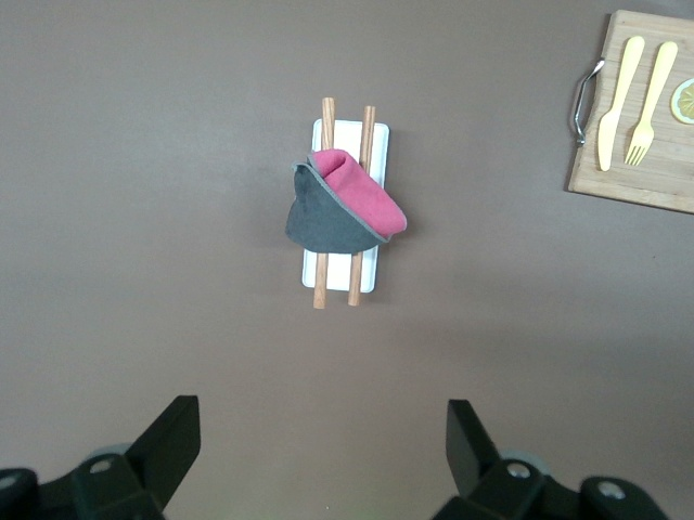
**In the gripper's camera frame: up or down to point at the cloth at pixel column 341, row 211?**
up

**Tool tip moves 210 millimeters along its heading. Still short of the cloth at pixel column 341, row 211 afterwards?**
Yes.

